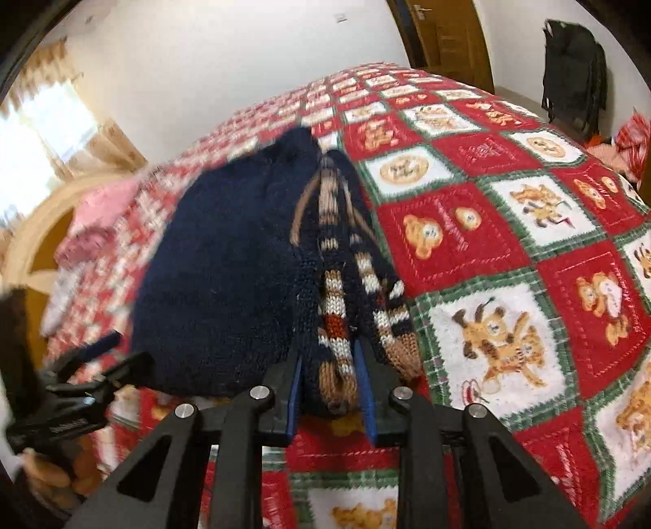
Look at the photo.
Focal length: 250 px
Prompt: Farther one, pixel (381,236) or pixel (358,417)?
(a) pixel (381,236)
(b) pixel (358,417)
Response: (a)

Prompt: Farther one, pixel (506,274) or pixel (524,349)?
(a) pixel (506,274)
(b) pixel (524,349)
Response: (a)

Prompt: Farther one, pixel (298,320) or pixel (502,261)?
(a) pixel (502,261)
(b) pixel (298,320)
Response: (a)

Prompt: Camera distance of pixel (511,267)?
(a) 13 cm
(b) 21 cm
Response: (a)

